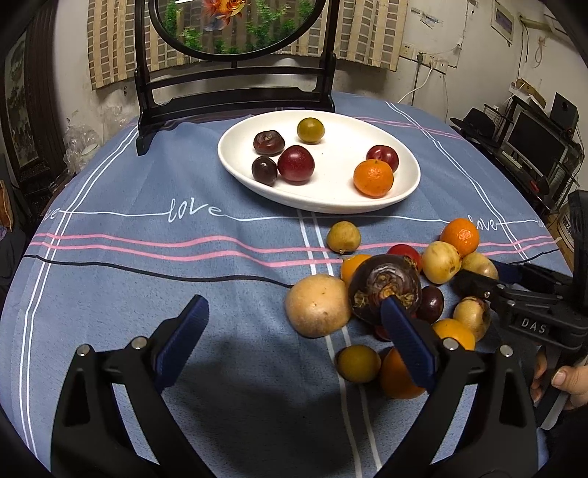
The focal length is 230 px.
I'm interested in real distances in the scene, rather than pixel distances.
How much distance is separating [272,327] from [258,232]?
3.48 inches

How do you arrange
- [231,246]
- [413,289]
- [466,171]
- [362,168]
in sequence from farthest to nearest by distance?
[466,171]
[362,168]
[231,246]
[413,289]

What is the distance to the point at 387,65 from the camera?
2.355 ft

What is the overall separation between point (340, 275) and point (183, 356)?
4.59 inches

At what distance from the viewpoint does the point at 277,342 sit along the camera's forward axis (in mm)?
137

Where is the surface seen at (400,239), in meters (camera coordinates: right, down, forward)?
(0.106, 0.007, 0.208)

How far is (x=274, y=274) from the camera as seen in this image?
0.172 meters

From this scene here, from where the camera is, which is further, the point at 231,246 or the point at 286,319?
the point at 231,246

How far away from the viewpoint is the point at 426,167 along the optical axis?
0.306 metres

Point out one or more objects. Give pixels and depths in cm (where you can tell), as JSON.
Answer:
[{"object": "blue-clothed counter", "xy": [147, 257], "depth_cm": 16.7}, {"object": "white plate", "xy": [331, 199]}, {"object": "dark mangosteen", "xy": [384, 289], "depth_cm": 11.7}]

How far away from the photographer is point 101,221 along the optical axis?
18.4 cm

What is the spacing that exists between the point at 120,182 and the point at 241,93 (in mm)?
258

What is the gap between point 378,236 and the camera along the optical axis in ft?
0.684

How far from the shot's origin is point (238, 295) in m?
0.155

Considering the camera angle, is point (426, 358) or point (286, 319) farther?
point (286, 319)

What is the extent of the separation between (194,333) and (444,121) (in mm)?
1520

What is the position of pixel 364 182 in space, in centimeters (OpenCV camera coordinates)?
(7.3, -5.2, 22.1)

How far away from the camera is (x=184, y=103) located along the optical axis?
1.082 feet
